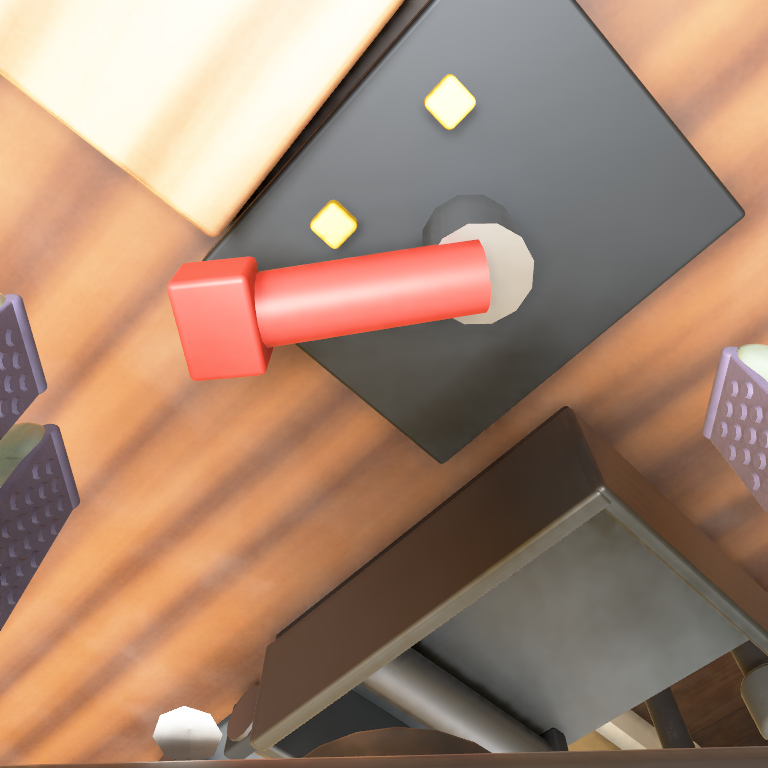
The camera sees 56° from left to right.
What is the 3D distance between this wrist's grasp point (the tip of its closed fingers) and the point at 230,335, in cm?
7.7

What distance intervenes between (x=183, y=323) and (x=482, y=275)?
83mm

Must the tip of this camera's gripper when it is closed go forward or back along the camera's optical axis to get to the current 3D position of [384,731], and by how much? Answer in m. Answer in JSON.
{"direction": "back", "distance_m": 0.107}

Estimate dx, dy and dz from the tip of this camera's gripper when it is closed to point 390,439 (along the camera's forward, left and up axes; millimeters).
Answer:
(160, -3, -20)

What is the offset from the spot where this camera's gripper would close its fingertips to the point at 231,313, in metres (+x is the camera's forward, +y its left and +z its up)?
(0.060, 0.041, 0.021)

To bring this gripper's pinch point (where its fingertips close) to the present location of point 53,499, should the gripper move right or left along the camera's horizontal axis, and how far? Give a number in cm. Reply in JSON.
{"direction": "left", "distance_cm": 6.0}

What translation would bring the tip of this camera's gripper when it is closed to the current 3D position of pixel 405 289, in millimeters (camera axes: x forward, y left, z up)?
(66, -6, 28)

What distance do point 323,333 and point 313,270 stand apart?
0.058 ft

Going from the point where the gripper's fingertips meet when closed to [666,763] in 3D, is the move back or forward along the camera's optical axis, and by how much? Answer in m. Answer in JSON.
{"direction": "back", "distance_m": 0.111}

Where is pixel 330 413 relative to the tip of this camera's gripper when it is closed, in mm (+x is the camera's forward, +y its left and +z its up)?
(154, 21, -9)

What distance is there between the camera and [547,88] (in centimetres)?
21.8

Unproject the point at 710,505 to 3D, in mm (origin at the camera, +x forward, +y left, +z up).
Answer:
(308, -140, -52)

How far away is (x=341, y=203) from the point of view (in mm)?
234

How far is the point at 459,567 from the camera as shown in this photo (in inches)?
10.36

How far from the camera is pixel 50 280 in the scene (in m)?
0.260

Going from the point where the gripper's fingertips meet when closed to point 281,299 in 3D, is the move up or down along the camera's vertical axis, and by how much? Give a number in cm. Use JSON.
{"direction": "up", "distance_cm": 2.5}

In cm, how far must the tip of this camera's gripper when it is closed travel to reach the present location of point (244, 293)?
7.3

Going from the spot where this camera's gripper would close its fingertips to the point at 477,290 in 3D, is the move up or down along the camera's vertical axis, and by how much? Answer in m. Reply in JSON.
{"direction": "up", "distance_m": 0.028}

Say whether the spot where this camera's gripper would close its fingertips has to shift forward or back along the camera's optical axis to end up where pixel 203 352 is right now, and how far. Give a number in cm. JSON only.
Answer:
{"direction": "forward", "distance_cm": 6.5}

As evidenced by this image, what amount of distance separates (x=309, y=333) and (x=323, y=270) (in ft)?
0.059
